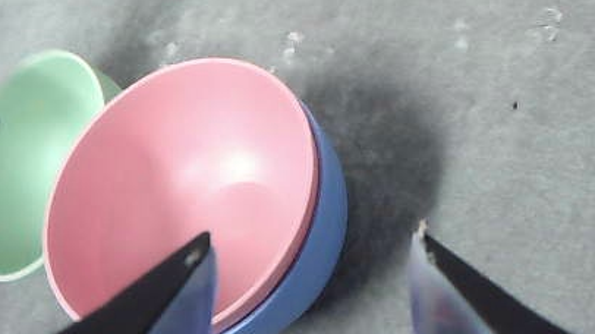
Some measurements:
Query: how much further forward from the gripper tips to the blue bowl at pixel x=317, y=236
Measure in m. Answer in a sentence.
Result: Looking down the gripper's axis, the fingertips are behind the blue bowl at pixel x=317, y=236 by 0.153 meters.
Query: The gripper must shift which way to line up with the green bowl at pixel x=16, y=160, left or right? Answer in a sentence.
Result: To grasp the green bowl at pixel x=16, y=160, the jaws have to slide left.
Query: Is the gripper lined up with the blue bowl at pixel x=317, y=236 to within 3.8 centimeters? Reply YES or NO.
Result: NO
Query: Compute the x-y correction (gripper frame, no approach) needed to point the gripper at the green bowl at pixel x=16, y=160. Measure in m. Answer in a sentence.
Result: The gripper should go 0.214 meters to the left and 0.128 meters down.
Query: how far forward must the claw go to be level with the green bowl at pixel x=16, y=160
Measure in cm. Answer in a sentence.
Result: The green bowl at pixel x=16, y=160 lies ahead of the gripper tips, along the gripper axis, by 32.3 centimeters.
